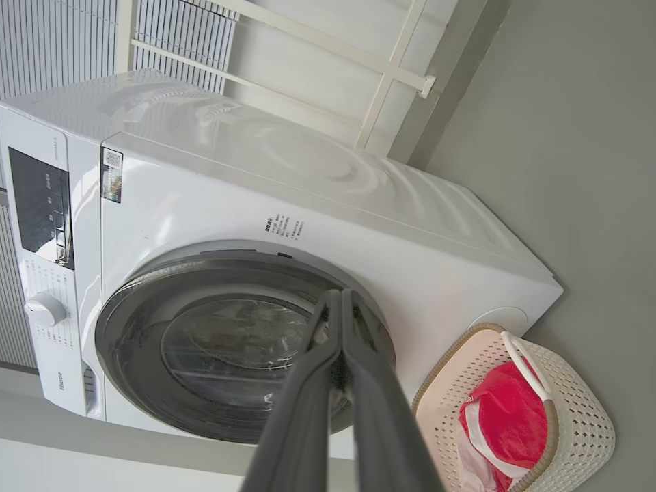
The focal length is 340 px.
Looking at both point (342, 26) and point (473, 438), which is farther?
point (342, 26)

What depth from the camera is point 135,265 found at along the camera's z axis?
0.471 meters

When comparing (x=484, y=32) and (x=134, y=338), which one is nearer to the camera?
(x=134, y=338)

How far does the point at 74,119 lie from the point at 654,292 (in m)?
0.752

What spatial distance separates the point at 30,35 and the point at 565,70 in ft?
4.926

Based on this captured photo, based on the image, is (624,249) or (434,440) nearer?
(624,249)

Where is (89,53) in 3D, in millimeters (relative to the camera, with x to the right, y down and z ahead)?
(-775, -624, 1053)

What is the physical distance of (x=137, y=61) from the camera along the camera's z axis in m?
1.052

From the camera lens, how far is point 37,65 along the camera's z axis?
106.1cm

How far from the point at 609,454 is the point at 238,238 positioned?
510 mm

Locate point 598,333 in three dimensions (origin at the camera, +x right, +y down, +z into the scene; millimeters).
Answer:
(380, 123, 465)

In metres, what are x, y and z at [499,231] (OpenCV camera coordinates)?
(0.310, -0.027, 0.611)

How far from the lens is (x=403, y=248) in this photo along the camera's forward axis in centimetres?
46.1

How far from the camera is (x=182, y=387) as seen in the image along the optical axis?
1.969 ft

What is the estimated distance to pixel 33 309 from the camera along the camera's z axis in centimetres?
50.6

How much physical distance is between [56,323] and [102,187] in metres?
0.279

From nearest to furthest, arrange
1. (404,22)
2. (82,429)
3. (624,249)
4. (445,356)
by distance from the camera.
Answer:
(624,249)
(445,356)
(404,22)
(82,429)

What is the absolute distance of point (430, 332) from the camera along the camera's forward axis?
548 mm

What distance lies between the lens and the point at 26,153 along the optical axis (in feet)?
1.315

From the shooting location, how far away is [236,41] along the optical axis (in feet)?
3.570

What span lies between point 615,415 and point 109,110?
0.777 meters

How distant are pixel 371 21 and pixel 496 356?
42.72 inches

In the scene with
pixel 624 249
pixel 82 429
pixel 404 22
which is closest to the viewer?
pixel 624 249
